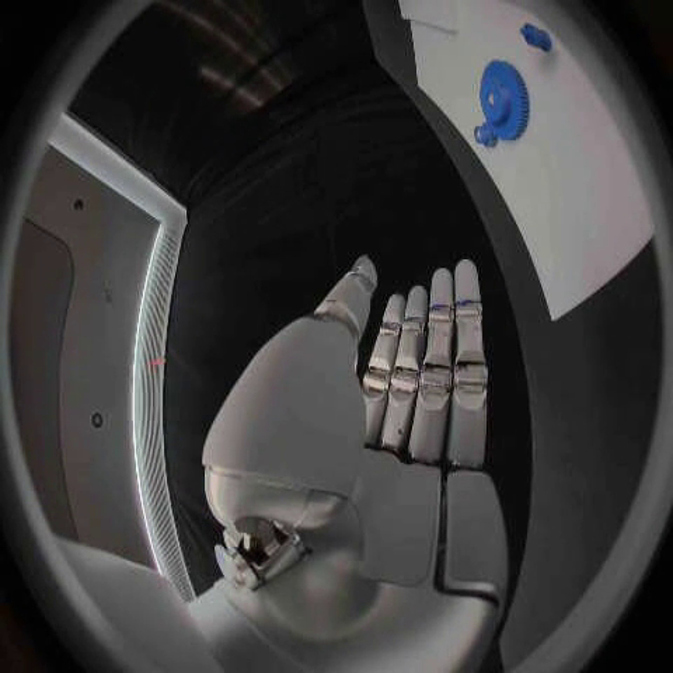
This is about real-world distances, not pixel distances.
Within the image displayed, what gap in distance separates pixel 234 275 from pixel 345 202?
0.705 meters

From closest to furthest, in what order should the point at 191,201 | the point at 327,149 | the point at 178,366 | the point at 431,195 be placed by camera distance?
1. the point at 431,195
2. the point at 327,149
3. the point at 178,366
4. the point at 191,201

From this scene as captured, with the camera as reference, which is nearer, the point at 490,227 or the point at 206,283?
the point at 490,227

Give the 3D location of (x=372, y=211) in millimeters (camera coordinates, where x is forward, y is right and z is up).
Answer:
(724, 137, 423)

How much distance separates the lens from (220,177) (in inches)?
54.64

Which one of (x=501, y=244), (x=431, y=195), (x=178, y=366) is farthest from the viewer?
(x=178, y=366)

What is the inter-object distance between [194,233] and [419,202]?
6.193ft

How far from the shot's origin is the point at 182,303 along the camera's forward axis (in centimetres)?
128.1

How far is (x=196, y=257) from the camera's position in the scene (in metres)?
1.292

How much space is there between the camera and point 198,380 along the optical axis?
102.6cm

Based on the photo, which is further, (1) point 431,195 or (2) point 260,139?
(2) point 260,139

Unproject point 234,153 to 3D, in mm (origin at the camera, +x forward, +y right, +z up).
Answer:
(1234, -908, 1292)

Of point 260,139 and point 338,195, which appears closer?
point 338,195

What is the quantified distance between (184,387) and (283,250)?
3.527 feet

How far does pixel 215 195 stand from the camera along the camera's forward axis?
53.47 inches

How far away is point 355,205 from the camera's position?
758mm

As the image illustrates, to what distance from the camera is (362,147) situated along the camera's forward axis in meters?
0.797

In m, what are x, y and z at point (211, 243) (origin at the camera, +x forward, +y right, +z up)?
(1.216, -0.981, 0.585)

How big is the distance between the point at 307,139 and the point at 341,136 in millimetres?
258

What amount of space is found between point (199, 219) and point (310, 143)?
1241 mm

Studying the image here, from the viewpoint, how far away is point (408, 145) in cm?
70.4

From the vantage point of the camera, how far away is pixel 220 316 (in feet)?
3.302

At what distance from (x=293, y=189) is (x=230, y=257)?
515 mm
